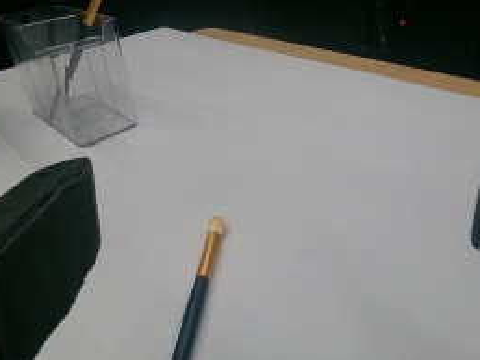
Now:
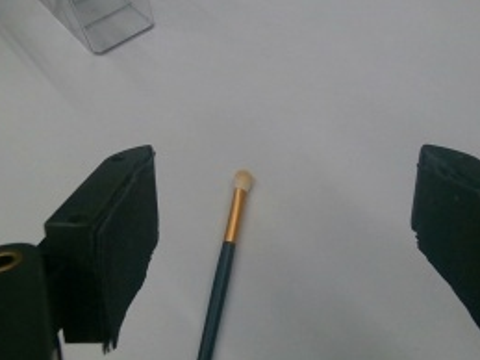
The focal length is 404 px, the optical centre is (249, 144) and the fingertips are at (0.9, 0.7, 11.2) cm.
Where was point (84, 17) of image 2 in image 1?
[74, 121]
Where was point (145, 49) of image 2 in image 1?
[128, 140]
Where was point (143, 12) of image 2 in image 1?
[128, 116]
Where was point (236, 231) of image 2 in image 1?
[209, 267]
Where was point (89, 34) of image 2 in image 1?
[77, 132]
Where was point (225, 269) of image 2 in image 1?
[197, 299]
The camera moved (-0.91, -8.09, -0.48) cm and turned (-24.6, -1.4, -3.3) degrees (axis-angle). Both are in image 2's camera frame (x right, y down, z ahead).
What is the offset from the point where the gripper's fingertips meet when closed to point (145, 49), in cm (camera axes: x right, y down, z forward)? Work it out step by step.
In image 1: (128, 140)
Lens distortion: small
Corrected for the turn = (128, 140) rotated by (24.6, 1.4, 3.3) degrees = (132, -53)
Parallax in y = -53 − 49 = -102 px
Pixels from centre = -53 − 144 = -197 px
Depth = (focal length × move down − pixels from centre × move ahead) / parallax = (404 × (-8.09) − (-197) × (-0.48)) / (-102) = (-3268.36 − 94.56) / (-102) = -3362.92 / (-102) = 33.0 cm
Right of the camera = (x − centre x) × depth / focal length = (145 − 249) × 33.0 / 404 = -8.5 cm
Down from the camera = (y − centre y) × depth / focal length = (49 − 144) × 33.0 / 404 = -7.8 cm
From the fingertips = (right, down, depth) − fingertips = (-8.5, -7.8, 33.0) − (0.9, 0.7, 11.2) = (-9.4, -8.5, 21.8) cm
If I closed now, would that point be between the fingertips? no
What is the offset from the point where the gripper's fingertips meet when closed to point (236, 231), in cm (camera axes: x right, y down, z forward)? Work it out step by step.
In image 1: (209, 267)
Lens distortion: small
Corrected for the turn = (209, 267) rotated by (24.6, 1.4, 3.3) degrees = (218, 88)
Parallax in y = 88 − 231 = -143 px
Pixels from centre = 88 − 144 = -56 px
Depth = (focal length × move down − pixels from centre × move ahead) / parallax = (404 × (-8.09) − (-56) × (-0.48)) / (-143) = (-3268.36 − 26.88) / (-143) = -3295.24 / (-143) = 23.0 cm
Right of the camera = (x − centre x) × depth / focal length = (236 − 249) × 23.0 / 404 = -0.7 cm
Down from the camera = (y − centre y) × depth / focal length = (231 − 144) × 23.0 / 404 = 5.0 cm
From the fingertips = (right, down, depth) − fingertips = (-0.7, 5.0, 23.0) − (0.9, 0.7, 11.2) = (-1.6, 4.3, 11.8) cm
If I closed now, would that point be between the fingertips? no
